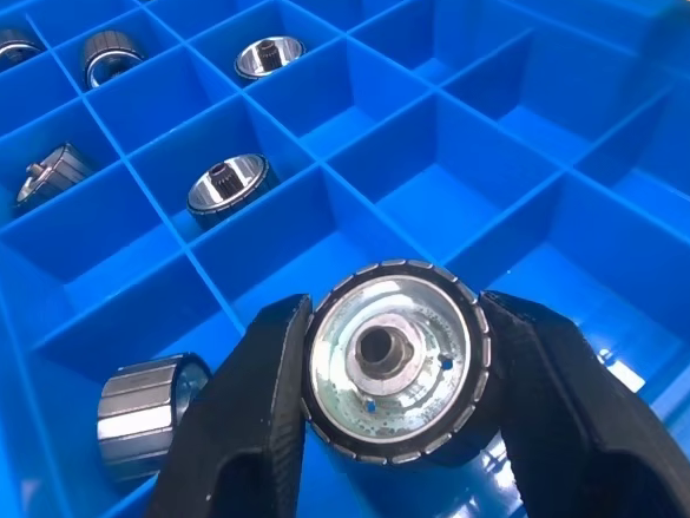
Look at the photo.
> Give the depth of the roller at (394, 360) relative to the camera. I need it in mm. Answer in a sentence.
Measured from the camera, the roller at (394, 360) is 87 millimeters away.
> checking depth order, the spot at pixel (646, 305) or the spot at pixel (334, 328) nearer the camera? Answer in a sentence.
When the spot at pixel (646, 305) and the spot at pixel (334, 328) are compared by distance to the camera, the closer is the spot at pixel (334, 328).
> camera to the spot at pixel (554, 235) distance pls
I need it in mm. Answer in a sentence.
The camera is separated from the spot at pixel (554, 235) by 153 millimeters.
